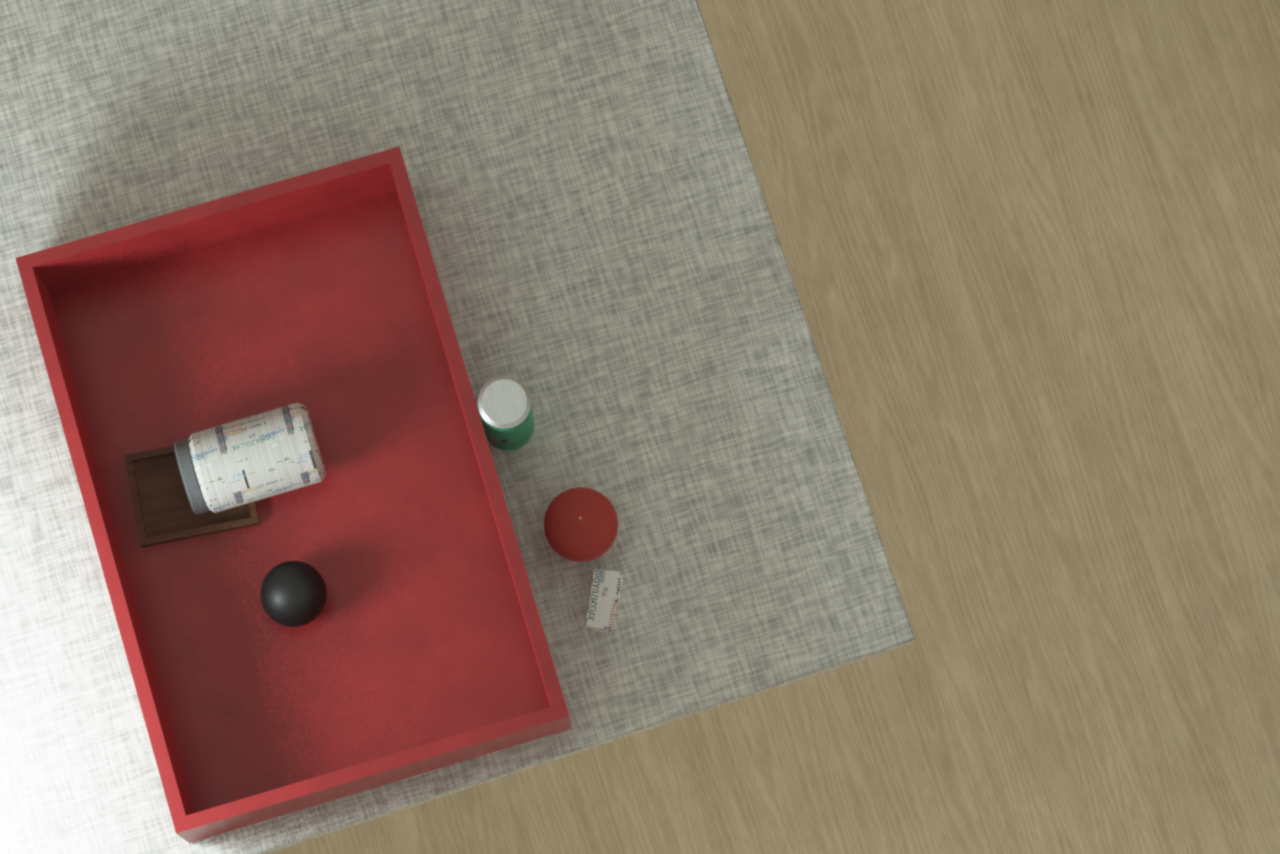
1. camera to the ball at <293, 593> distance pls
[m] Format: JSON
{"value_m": 4.03}
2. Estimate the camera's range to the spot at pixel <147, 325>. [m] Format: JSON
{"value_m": 4.14}
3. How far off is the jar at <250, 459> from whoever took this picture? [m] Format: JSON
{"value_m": 4.03}
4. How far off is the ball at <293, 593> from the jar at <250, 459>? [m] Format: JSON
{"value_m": 0.14}
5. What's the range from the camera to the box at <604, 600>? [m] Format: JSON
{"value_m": 4.07}
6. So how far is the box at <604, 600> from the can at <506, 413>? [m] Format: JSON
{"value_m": 0.23}
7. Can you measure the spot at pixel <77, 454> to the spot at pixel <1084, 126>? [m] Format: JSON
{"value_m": 1.46}
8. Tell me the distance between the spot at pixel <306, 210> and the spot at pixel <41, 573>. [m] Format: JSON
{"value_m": 0.46}
